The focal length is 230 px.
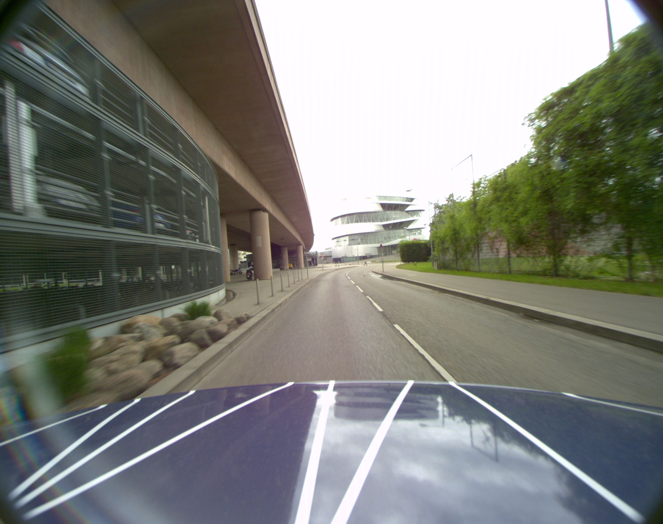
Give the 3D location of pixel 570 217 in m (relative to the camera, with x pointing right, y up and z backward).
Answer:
(9.94, 1.98, -9.74)

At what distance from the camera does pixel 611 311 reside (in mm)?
5529

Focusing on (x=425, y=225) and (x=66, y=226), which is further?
(x=425, y=225)

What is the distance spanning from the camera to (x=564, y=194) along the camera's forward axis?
9757 millimetres

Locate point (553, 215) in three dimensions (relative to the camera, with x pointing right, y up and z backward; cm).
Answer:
(968, 217, -1022)

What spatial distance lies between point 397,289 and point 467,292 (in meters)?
3.97

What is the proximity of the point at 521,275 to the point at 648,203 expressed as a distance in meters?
5.80

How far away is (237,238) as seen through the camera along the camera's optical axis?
57417 millimetres

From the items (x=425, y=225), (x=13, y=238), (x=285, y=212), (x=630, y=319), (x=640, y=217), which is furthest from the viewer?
(x=425, y=225)

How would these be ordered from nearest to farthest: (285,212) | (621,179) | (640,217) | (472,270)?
(640,217) → (621,179) → (472,270) → (285,212)

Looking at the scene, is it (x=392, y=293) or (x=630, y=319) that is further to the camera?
(x=392, y=293)

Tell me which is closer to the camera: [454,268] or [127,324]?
[127,324]

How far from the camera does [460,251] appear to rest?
17526mm

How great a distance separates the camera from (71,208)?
4614 mm

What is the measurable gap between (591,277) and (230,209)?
87.1 feet

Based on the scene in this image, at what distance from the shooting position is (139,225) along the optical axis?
611cm

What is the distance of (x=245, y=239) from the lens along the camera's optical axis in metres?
64.7

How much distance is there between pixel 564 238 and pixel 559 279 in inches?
74.5

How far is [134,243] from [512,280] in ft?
50.1

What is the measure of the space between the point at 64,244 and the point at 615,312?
1149 centimetres

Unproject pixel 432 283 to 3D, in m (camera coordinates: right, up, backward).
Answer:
(5.78, -1.08, -13.48)

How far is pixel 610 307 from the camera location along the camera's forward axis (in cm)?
587

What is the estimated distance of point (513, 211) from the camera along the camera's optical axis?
470 inches
